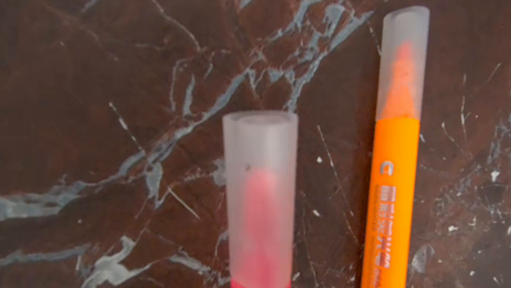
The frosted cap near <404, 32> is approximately 1.5 cm in width.
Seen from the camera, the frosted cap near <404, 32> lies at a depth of 11.2 cm.
